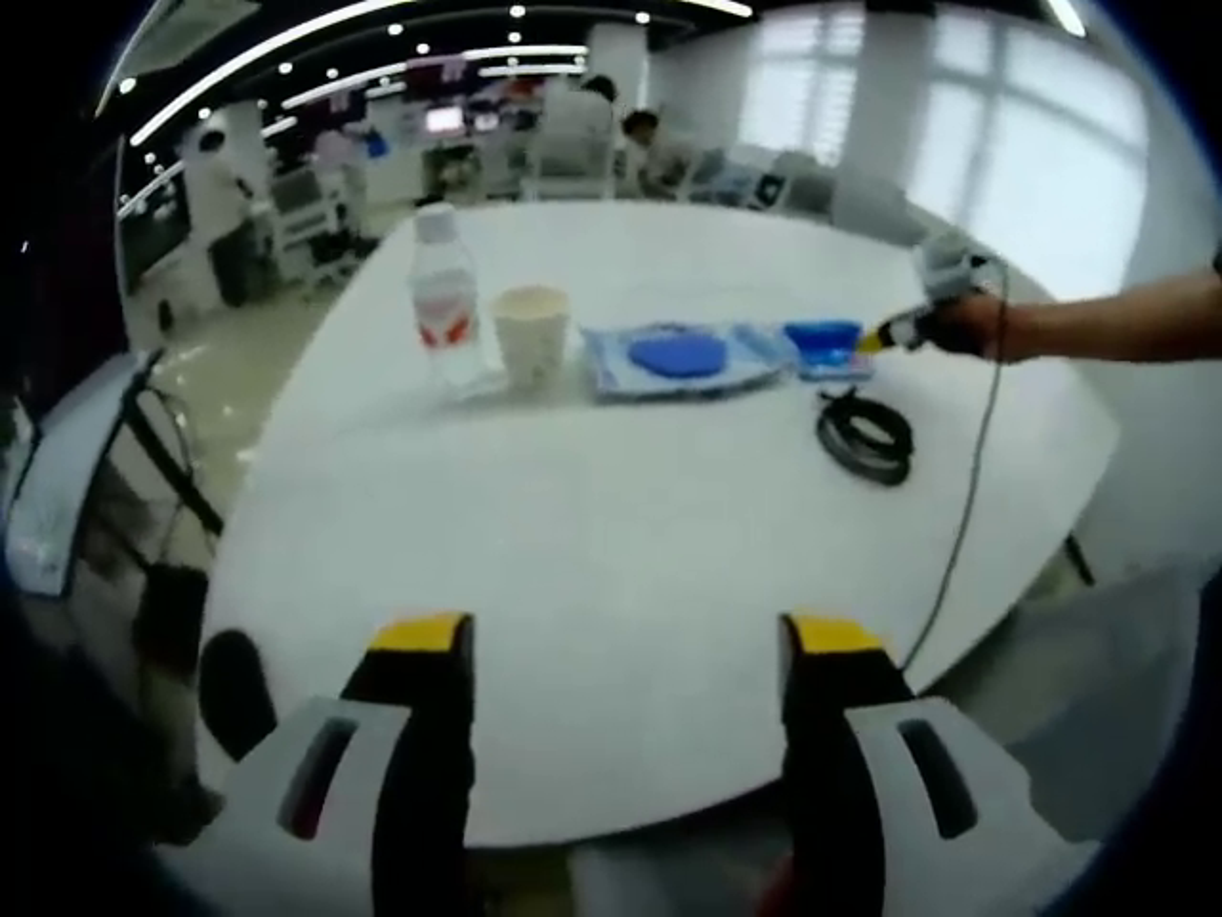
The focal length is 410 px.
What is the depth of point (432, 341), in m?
0.30
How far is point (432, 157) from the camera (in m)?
3.05
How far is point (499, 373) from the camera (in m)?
0.39
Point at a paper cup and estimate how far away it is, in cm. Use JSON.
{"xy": [527, 314], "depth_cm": 32.0}
